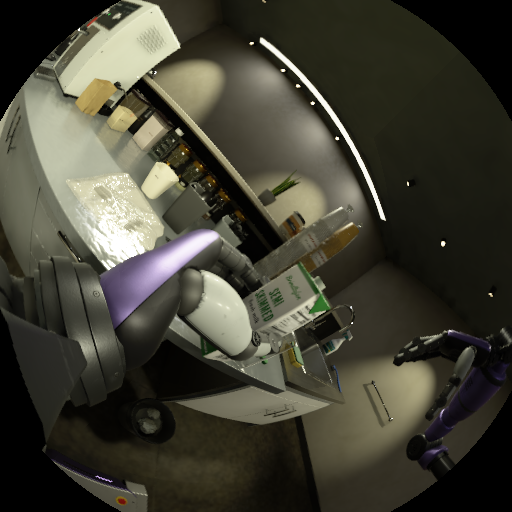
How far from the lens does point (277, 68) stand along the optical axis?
1.313 metres

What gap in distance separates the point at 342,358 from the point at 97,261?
104.87 inches

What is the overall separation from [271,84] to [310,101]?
1.808 ft

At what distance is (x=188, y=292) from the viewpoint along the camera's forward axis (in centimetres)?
11.6

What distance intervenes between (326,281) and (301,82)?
3002 millimetres

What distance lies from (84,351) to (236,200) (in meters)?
0.887

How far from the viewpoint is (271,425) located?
1.222 meters

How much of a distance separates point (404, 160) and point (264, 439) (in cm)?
296.7

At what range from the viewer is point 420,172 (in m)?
0.928

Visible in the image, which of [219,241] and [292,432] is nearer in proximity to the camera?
[219,241]

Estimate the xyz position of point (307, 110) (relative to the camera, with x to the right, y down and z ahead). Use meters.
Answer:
(0.661, -1.868, 1.619)

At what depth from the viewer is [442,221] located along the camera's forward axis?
37.18 inches

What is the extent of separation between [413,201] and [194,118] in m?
2.703

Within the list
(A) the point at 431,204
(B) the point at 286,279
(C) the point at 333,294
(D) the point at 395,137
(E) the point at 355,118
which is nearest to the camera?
(B) the point at 286,279

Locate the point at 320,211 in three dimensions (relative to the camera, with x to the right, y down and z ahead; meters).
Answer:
(0.883, -0.610, 2.223)

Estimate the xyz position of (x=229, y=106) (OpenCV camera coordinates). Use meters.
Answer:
(-0.324, -1.830, 1.563)

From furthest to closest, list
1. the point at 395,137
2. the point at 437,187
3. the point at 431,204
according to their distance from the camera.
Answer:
the point at 431,204, the point at 395,137, the point at 437,187

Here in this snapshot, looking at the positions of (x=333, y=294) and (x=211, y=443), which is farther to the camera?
(x=333, y=294)

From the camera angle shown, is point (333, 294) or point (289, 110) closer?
point (289, 110)

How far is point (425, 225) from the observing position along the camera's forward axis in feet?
4.053

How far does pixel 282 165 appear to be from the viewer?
76.49 inches

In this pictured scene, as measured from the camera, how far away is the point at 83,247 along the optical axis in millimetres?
200

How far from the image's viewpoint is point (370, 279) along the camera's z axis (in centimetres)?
256.5
